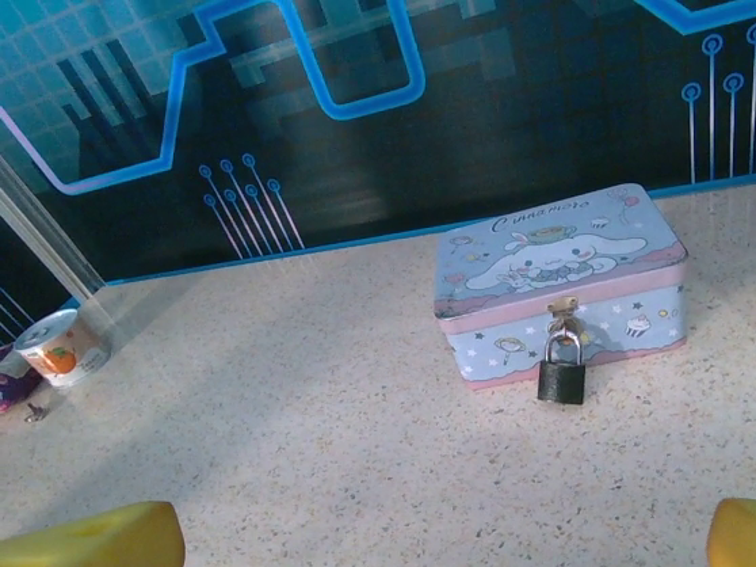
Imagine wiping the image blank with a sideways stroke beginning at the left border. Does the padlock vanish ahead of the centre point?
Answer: no
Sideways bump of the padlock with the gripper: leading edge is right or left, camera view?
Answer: right
